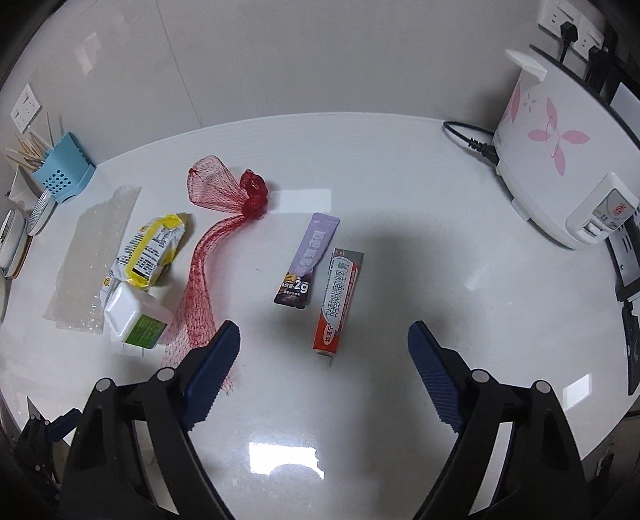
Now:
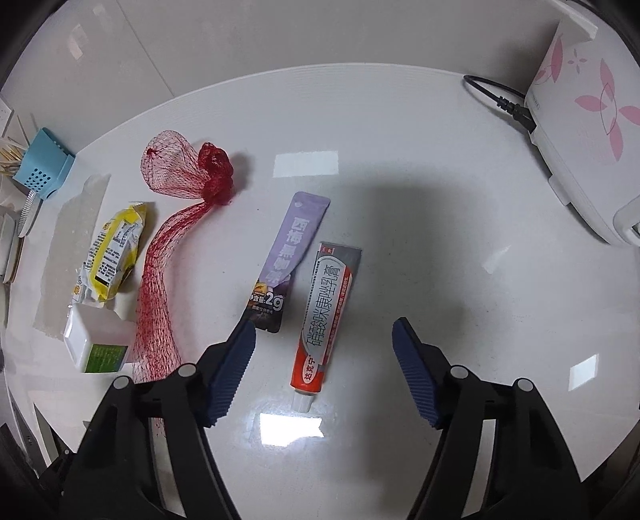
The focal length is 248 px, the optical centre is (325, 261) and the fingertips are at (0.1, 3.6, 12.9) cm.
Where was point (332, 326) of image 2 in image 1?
[345, 303]
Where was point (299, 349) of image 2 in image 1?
[320, 319]
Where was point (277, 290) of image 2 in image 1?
[303, 278]
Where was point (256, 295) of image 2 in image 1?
[286, 283]
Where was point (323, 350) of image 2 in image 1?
[338, 320]
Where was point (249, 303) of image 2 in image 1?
[280, 288]
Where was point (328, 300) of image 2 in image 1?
[341, 285]
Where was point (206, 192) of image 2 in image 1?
[246, 207]
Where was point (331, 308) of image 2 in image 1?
[343, 290]
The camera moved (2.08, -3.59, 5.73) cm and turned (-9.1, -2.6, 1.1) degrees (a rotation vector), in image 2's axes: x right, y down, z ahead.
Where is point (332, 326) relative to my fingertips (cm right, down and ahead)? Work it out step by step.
Same point in image 1: (345, 303)
Lens distortion: small
With the camera's turn undone = (345, 303) rotated by (9.1, 2.6, -1.1) degrees = (356, 263)
Shift in y = 263 − 326 = -63 px
Pixels from centre = 263 − 261 = 2 px
Depth = (focal length × move down − pixels from centre × move ahead) / shift = (248 × (-3.59) − 2 × 5.73) / (-63) = (-890.32 − 11.46) / (-63) = -901.78 / (-63) = 14.3 cm
Right of the camera ≈ 0.4 cm
Down from the camera ≈ 3.9 cm
From the fingertips = (right, down, depth) − fingertips = (0.4, 3.9, 14.3) − (0.1, 3.6, 12.9) = (0.3, 0.3, 1.4) cm
Between the fingers? maybe
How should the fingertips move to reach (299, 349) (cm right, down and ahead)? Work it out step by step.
Same point in image 1: (320, 319)
Lens distortion: small
With the camera's turn undone = (320, 319) rotated by (9.1, 2.6, -1.1) degrees = (332, 279)
Shift in y = 279 − 349 = -70 px
Pixels from centre = 279 − 261 = 18 px
Depth = (focal length × move down − pixels from centre × move ahead) / shift = (248 × (-3.59) − 18 × 5.73) / (-70) = (-890.32 − 103.14) / (-70) = -993.46 / (-70) = 14.2 cm
Right of the camera ≈ -1.6 cm
Down from the camera ≈ 5.3 cm
From the fingertips = (right, down, depth) − fingertips = (-1.6, 5.3, 14.2) − (0.1, 3.6, 12.9) = (-1.7, 1.7, 1.3) cm
Between the fingers? no
